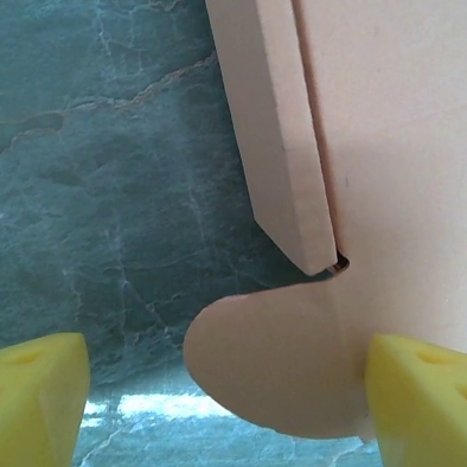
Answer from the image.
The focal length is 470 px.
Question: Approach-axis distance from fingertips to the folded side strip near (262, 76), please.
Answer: about 2.2 cm

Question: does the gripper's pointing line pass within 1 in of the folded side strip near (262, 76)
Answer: no

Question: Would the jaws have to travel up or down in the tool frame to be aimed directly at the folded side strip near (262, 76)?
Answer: up

